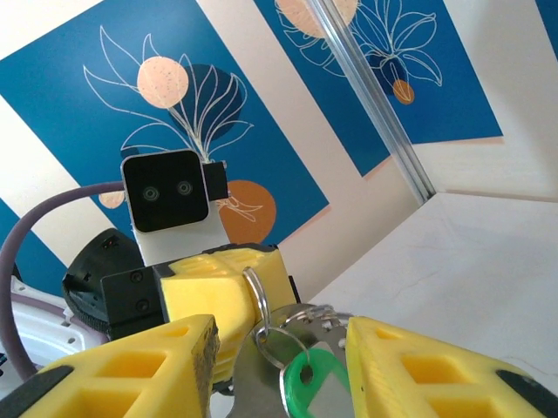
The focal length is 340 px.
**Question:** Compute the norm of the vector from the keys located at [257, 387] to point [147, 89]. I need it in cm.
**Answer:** Best guess: 71.4 cm.

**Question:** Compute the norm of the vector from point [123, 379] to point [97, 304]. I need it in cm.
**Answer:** Best guess: 21.6 cm.

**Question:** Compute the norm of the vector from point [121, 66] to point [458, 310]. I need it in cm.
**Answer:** Best guess: 74.6 cm.

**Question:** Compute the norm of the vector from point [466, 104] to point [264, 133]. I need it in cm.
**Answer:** Best guess: 40.5 cm.

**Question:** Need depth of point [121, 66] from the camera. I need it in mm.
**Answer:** Roughly 675 mm.

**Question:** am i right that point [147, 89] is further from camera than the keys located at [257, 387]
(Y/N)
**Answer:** Y.

